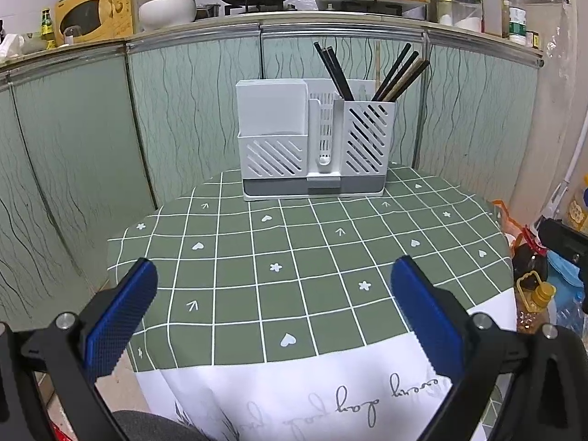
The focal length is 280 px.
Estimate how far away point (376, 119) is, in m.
0.40
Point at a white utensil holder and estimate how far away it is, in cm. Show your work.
Position in the image: (340, 157)
Edges: (315, 79), (319, 195)
Size in the image = √((319 - 315)² + (195 - 79)²) = 116 px
Real size ≈ 19.2 cm
Distance from the camera = focal length × real size / size in the image = 280 × 19.2 / 116 = 46.3 cm
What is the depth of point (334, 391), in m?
0.19
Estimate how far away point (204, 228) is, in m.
0.41
